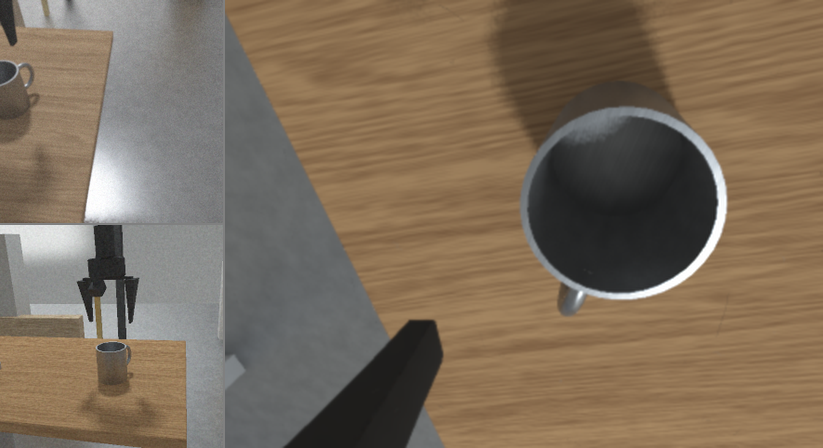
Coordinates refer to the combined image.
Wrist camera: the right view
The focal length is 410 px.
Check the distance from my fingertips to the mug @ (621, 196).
15.3 cm.
